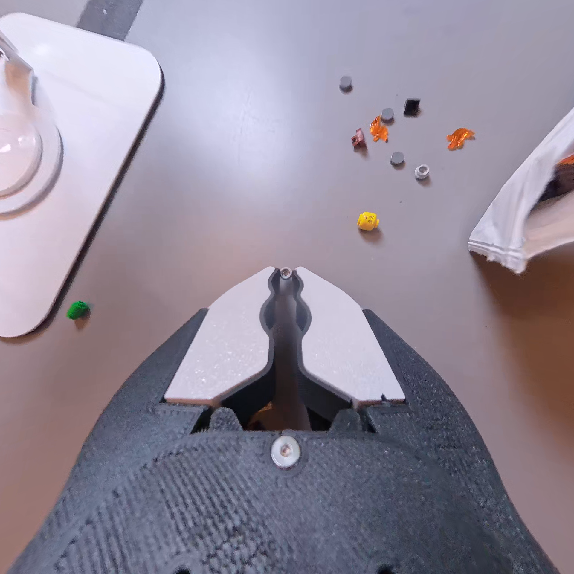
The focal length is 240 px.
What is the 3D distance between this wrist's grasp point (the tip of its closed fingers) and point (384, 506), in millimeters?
114

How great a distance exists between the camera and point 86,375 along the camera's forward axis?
15.7 centimetres

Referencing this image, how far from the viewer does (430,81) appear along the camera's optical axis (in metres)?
0.156

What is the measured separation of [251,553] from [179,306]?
13.9 cm

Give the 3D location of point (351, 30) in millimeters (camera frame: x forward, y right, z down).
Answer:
(166, 45, -177)

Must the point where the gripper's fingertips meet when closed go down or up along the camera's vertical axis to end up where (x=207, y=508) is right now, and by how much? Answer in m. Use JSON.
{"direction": "down", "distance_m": 0.048}

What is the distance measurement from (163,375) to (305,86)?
196mm

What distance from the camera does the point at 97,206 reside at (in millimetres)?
167

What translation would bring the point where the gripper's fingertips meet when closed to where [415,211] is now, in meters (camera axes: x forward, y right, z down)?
(0.004, 0.079, -0.038)

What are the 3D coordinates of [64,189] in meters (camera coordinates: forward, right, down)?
(0.171, -0.158, -0.070)

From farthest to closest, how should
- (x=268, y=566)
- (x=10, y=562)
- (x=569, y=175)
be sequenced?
(x=10, y=562)
(x=569, y=175)
(x=268, y=566)

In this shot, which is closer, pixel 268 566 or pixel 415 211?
pixel 268 566

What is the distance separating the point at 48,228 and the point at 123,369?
113 mm

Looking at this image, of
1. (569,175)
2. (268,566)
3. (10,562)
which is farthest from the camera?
(10,562)

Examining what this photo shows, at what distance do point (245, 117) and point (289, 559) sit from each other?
20.9 centimetres

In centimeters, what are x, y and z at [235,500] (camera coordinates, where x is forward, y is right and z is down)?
(4.3, -0.9, 3.8)

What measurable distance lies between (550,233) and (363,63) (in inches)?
6.26

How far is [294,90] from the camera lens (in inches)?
6.54

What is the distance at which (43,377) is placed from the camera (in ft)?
0.526

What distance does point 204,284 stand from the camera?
157mm

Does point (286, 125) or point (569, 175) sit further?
point (286, 125)

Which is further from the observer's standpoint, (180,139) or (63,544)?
(180,139)

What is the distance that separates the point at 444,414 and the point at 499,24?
24.3cm

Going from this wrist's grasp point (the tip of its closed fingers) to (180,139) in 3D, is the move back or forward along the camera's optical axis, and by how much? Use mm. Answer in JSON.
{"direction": "forward", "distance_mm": 27}

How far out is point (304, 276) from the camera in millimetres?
116

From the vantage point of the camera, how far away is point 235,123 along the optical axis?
0.168 metres

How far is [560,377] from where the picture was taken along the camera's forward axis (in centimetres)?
13.0
